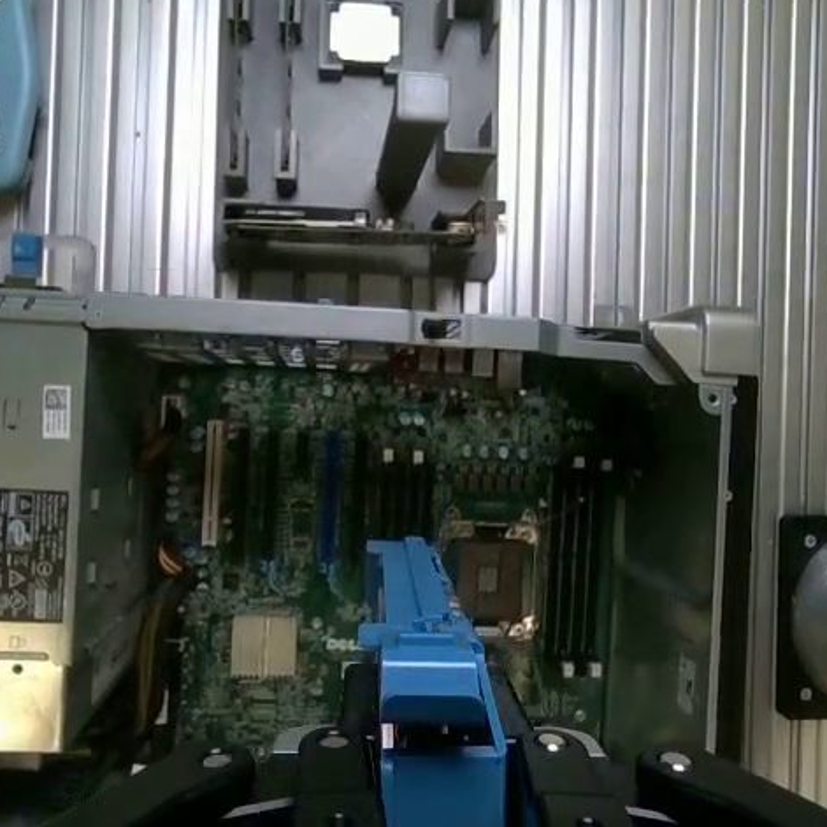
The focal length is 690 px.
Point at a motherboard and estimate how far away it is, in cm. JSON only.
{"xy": [295, 467], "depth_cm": 48.8}
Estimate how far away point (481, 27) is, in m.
0.509
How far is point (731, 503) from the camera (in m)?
0.360
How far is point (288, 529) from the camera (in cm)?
48.8
